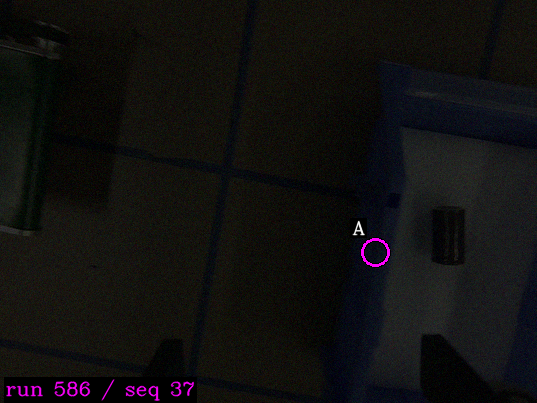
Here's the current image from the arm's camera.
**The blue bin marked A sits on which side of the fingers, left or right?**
right

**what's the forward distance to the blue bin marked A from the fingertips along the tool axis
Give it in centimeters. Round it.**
14

